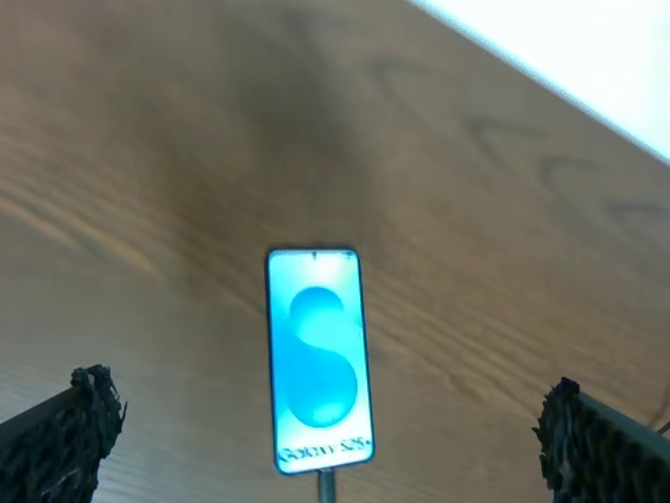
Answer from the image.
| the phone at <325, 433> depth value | 12.7 in |
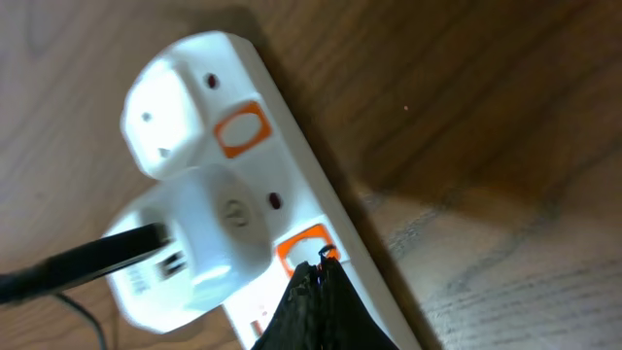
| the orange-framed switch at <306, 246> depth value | 4.7 in |
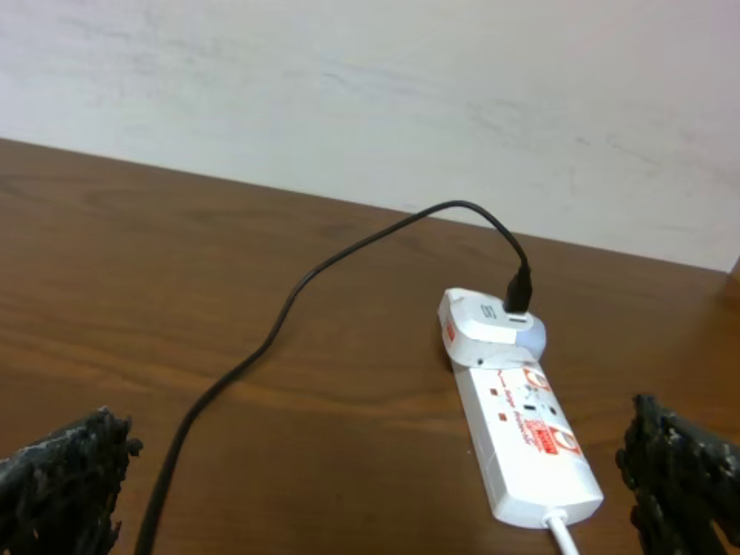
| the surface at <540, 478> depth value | 10.8 in |
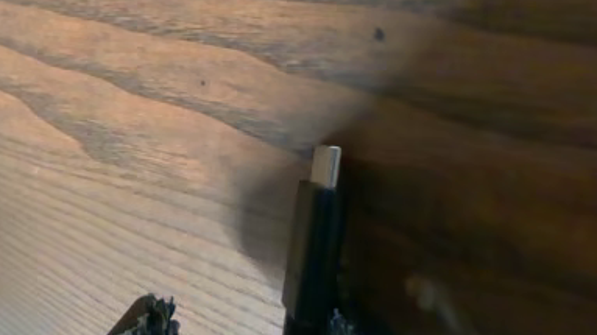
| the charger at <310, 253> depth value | 3.4 in |
